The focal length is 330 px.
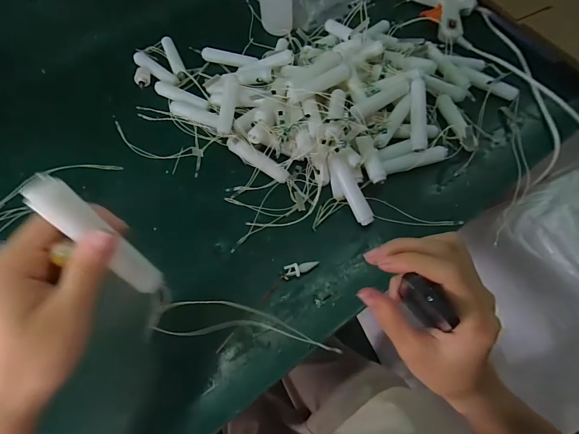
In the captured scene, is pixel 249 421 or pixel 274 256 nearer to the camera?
pixel 274 256

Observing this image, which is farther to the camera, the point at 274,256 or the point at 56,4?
the point at 56,4

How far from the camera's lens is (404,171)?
0.41 metres

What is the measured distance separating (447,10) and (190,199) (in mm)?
481

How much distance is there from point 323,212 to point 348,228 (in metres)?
0.03

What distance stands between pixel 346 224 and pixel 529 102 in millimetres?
282

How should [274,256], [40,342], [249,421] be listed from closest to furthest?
[40,342]
[274,256]
[249,421]

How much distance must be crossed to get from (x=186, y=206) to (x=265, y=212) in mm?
100

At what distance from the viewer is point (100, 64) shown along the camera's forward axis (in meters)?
0.53

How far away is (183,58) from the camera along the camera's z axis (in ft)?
1.65

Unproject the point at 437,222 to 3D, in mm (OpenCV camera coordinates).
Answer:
(171, 6, 384)

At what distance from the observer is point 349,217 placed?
383 millimetres

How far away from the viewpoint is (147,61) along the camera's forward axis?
1.646 feet

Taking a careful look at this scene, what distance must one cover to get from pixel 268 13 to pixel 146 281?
463 millimetres

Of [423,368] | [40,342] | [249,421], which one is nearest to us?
[40,342]

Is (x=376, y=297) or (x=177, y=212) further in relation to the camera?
(x=177, y=212)

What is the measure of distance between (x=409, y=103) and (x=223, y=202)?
258 mm

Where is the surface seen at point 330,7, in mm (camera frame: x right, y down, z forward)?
(66, -341, 541)

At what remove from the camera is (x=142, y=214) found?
1.333 feet

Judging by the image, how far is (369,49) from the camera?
16.72 inches

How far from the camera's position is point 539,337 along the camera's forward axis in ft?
1.51

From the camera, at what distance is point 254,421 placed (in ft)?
1.84

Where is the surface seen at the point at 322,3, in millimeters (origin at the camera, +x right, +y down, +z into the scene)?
(54, -343, 533)
